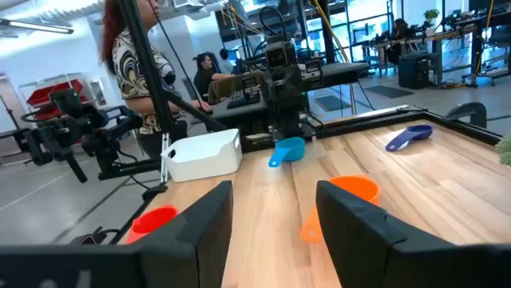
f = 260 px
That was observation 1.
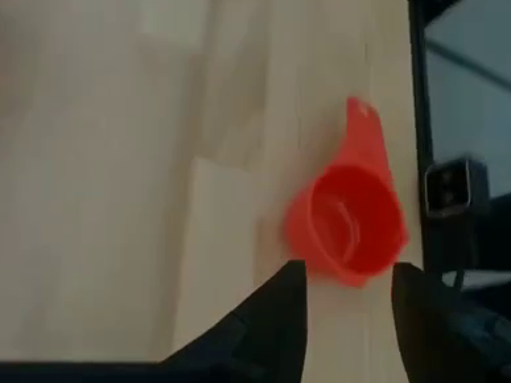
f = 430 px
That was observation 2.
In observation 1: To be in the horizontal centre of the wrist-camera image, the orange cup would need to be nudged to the left.
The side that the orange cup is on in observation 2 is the right.
